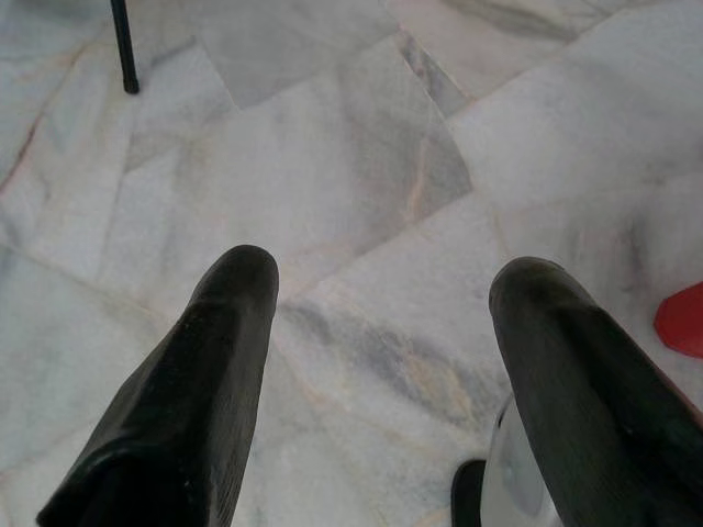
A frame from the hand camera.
What's the 3D distance the marble floor near (x=363, y=166) to pixel (x=519, y=385)? Roughly is fine. Spell it out. Write 'none' for anything that's not in the picture.
Six hundred eleven millimetres.
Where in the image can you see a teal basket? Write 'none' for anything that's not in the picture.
none
